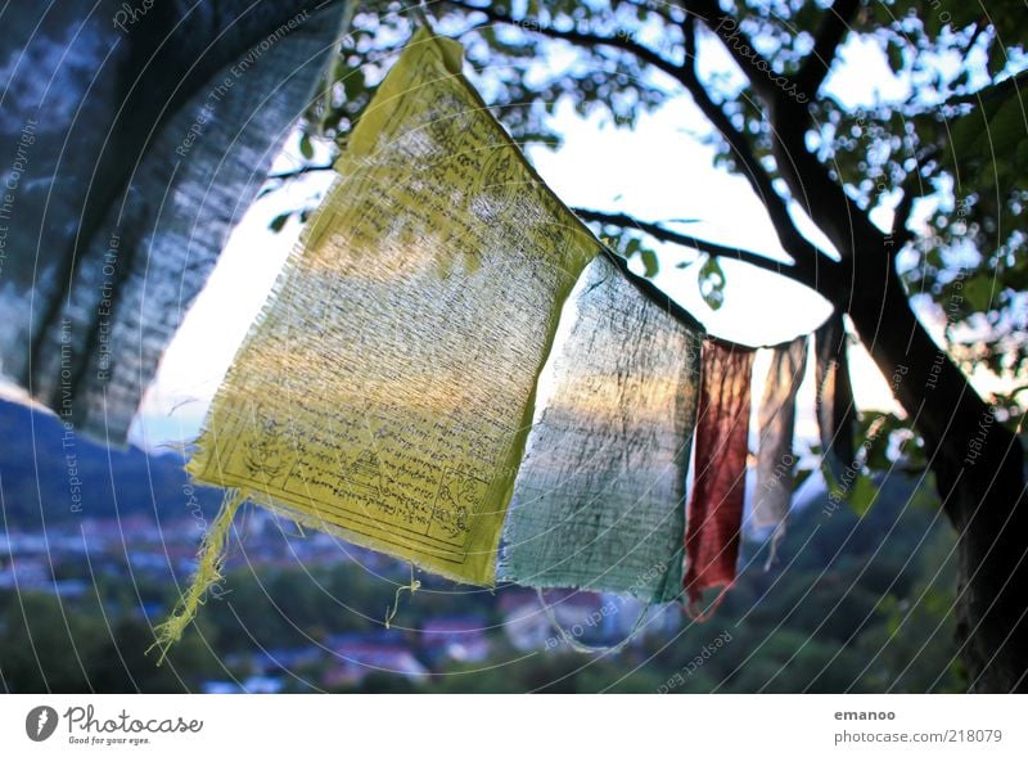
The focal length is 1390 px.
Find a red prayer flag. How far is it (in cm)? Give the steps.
Location: (718, 473)
Edges: (700, 620), (729, 345)
Size in the image = sqrt((729 - 700)**2 + (620 - 345)**2) = 277 px
True size ~ 20.0 cm
Distance from the camera = focal length * true size / size in the image = 1390 * 20.0 / 277 = 100.4 cm
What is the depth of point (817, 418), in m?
1.05
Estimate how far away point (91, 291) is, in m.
0.81
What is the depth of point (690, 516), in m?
0.99
